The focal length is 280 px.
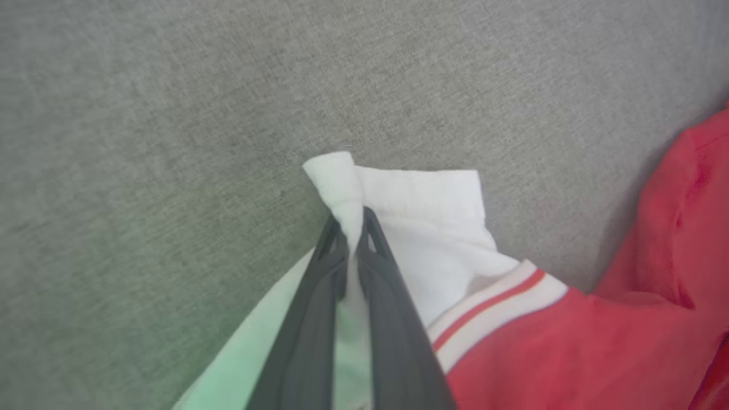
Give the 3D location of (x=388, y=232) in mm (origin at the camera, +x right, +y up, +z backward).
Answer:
(10, -14, -108)

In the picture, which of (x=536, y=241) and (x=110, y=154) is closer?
(x=110, y=154)

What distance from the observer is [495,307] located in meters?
0.110

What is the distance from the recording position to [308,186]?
106 mm

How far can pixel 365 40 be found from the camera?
4.51 inches

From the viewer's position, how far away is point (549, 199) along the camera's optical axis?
0.443ft

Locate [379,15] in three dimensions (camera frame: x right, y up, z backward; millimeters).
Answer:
(7, 76, -117)

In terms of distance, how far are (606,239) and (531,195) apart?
5.7 cm

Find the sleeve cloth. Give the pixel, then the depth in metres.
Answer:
[421,216], 0.112 metres

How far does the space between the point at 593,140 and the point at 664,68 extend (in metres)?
0.086

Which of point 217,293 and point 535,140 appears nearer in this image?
point 217,293

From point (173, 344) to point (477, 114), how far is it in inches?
5.91

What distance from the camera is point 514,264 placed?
0.117 meters

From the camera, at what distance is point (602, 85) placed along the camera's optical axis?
14.8 centimetres

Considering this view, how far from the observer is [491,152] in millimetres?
127

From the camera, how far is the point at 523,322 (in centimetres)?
11.0

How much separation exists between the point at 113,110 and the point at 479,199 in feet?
0.467
